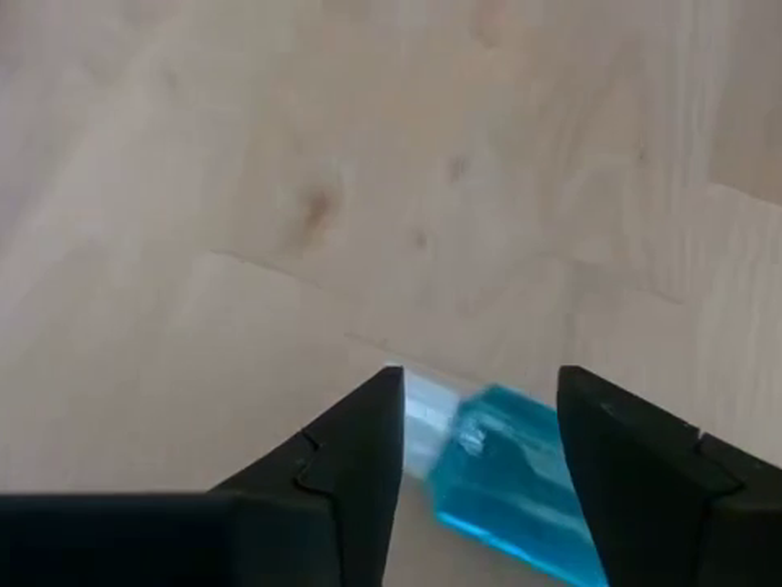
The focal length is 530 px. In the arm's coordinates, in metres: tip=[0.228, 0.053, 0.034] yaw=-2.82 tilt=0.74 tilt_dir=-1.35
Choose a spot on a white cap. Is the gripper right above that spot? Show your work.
White cap: pixel (432, 400)
Spot straight below the gripper: (462, 407)
Offset right in the image ≈ -0.008 m
Offset up in the image ≈ 0.003 m
Image right, in the arm's axes = (cos(yaw), sin(yaw)) = (cos(-2.82), sin(-2.82)) = (-0.949, -0.316)
Image up, in the arm's axes = (-sin(yaw), cos(yaw)) = (0.316, -0.949)
Move = offset right × image right + offset up × image up = -0.008 × (-0.949, -0.316) + 0.003 × (0.316, -0.949) = (0.009, 0.000) m
Target = tip + move = (0.228, 0.053) + (0.009, 0.000) = (0.237, 0.053) m
Distance to move = √(0.009² + 0.000²) = 0.009 m
Lined up (within 0.02 m)? 0.009 < 0.02, so yes
